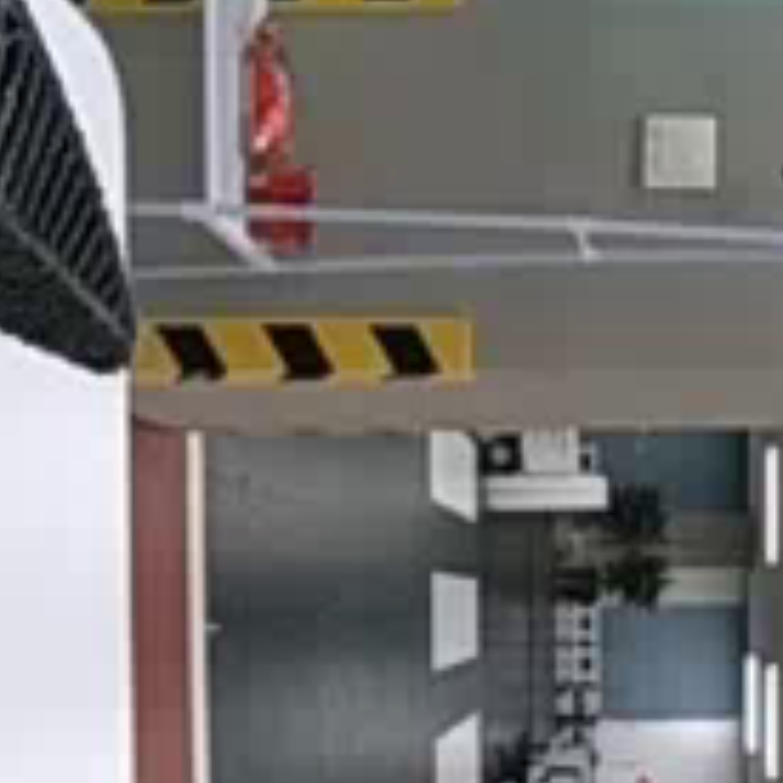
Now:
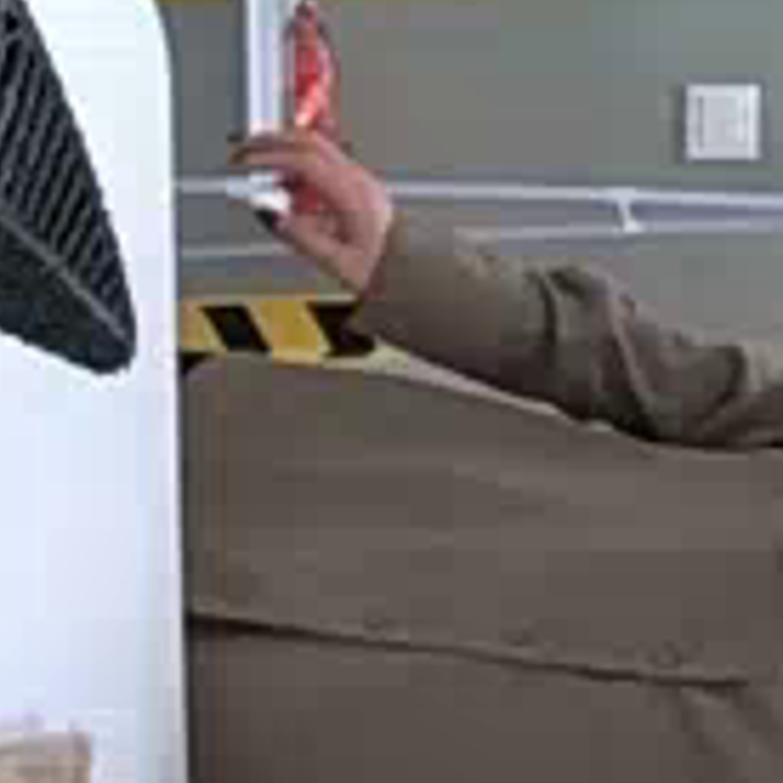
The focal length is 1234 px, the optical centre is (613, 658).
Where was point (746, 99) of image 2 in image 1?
[703, 130]
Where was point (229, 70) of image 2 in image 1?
[187, 94]
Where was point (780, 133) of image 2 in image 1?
[735, 165]
